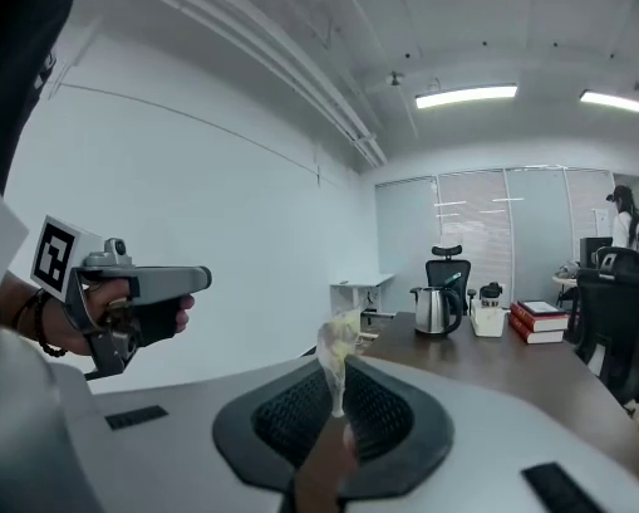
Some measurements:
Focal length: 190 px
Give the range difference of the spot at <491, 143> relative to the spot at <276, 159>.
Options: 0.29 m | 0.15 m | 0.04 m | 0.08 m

0.29 m

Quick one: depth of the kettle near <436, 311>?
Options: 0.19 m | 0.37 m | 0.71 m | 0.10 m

0.71 m

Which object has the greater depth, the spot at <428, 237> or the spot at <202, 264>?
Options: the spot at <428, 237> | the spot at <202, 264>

the spot at <428, 237>

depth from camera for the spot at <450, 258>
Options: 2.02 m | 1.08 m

2.02 m

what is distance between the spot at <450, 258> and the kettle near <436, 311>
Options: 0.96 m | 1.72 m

1.72 m

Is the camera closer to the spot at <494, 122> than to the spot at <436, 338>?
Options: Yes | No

No

